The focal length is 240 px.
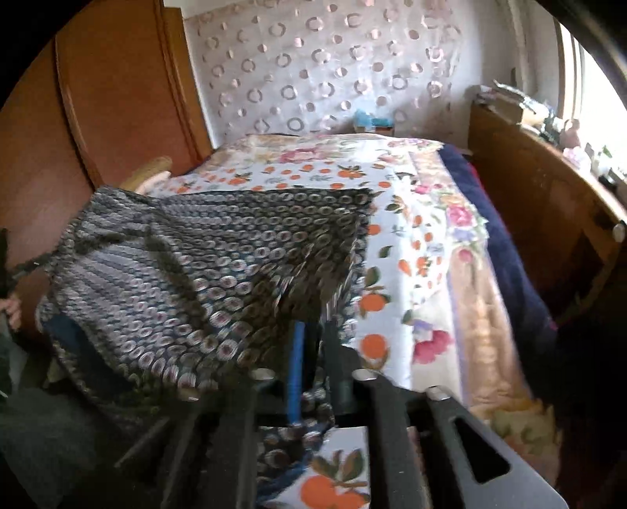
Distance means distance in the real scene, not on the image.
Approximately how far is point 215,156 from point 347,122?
1.124 m

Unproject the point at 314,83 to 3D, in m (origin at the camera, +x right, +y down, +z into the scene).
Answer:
(0.010, -1.473, 1.532)

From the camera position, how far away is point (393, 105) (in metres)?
1.543

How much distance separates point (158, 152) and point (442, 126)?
79.60 inches

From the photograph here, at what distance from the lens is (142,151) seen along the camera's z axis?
871mm

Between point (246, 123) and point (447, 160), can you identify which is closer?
point (447, 160)

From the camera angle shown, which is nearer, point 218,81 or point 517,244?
point 517,244

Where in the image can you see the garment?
(220, 251)

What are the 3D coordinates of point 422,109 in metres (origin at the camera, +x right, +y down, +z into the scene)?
(0.867, -1.255, 1.489)

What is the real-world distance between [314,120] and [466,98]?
1.320 metres

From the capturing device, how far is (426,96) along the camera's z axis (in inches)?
54.93

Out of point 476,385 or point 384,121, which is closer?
point 476,385

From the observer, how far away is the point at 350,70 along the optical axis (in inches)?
55.08

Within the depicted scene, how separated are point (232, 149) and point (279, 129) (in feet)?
2.504

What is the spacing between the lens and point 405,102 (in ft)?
4.902

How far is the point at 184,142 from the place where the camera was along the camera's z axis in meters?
1.145

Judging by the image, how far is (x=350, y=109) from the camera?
5.455ft

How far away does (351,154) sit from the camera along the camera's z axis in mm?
1161
